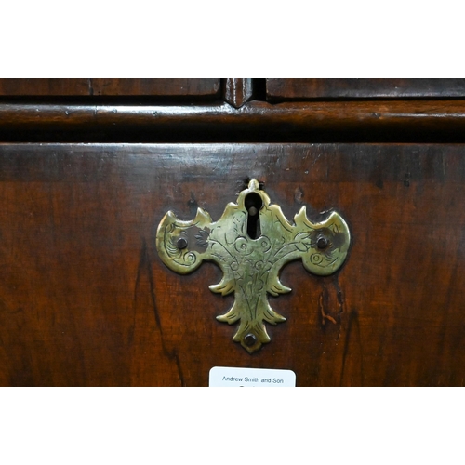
Q1. How long is it, the white paper label located at (250, 378)?
A: 2.3 cm B: 3.9 cm
A1. B

Q2. What's the end-to-end length of the keyhole located at (253, 215) in cm?
A2. 2.1 cm

Q3. Give your best guess for how wide the cast brass ornament located at (253, 254) is.
A: 4.3 cm B: 8.3 cm
A3. B

Q4. Compute the norm of the vector from the cast brass ornament located at (253, 254) to the keyhole located at (253, 215). [cm]
A4. 1.8 cm

Q5. At what distance from the camera does the keyhole located at (253, 215) appear?
A: 40.0 cm B: 76.0 cm
A5. A

